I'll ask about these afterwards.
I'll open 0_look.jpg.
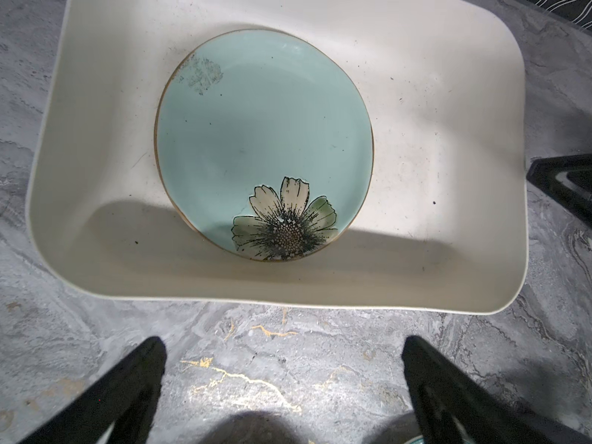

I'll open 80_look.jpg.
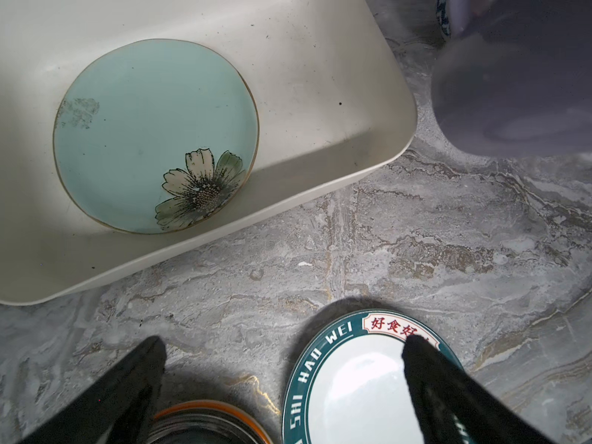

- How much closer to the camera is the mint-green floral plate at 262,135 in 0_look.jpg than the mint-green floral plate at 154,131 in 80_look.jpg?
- 3.7 cm
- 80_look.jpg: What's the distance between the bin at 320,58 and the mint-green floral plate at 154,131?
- about 20.9 cm
